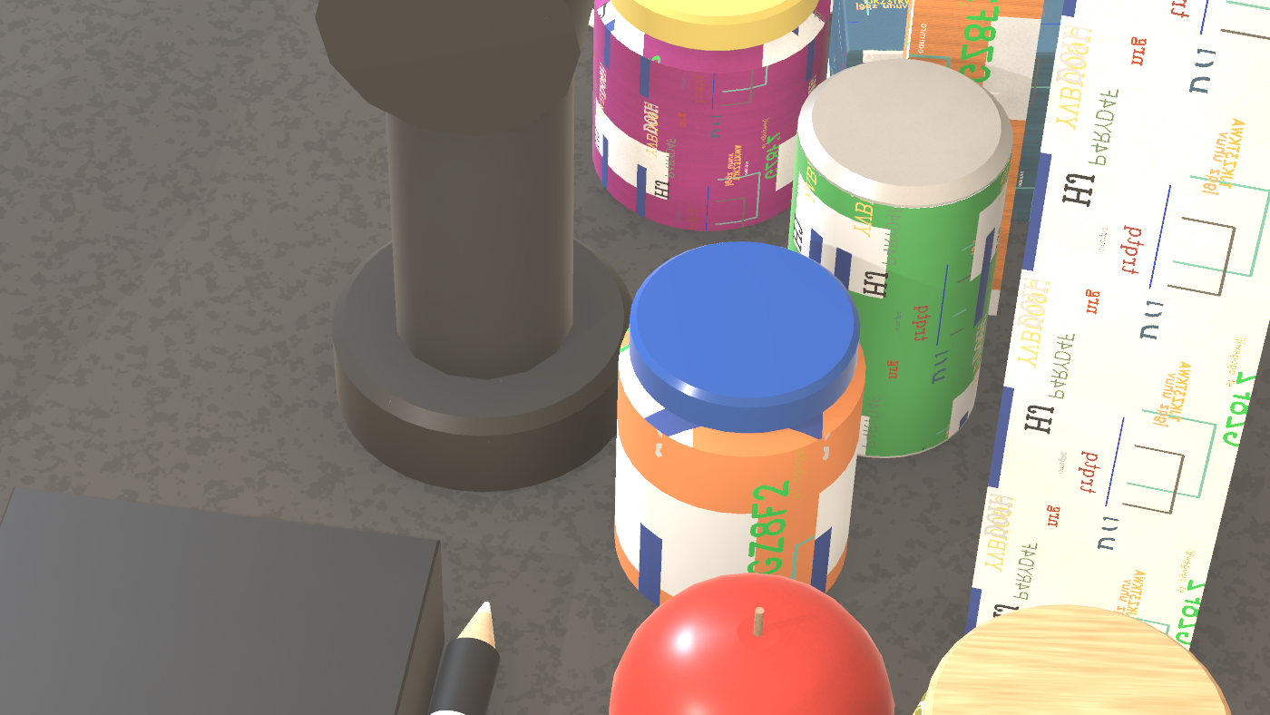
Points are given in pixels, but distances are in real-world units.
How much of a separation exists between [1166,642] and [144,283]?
0.402m

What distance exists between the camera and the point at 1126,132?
30.62 inches

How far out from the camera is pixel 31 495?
36.43 inches

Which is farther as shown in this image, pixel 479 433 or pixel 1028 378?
pixel 479 433

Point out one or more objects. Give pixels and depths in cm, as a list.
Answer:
- can (906, 234): 93.1 cm

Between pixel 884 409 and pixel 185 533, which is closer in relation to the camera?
pixel 185 533

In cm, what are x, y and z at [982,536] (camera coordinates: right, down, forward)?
(10.2, 5.2, 90.0)

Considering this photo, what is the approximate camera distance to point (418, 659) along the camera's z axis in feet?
2.959

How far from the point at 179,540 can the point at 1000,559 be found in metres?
0.243

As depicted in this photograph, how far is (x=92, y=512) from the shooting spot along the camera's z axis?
0.921m

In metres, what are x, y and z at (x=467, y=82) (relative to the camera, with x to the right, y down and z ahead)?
(-0.047, -0.078, 0.875)

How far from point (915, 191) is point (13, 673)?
29.9cm

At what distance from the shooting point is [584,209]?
1088 mm

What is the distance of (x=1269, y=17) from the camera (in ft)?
2.431

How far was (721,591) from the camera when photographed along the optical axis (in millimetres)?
878

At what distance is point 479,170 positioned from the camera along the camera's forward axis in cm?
91.7

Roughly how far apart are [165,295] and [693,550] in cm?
23.2

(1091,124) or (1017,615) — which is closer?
(1091,124)
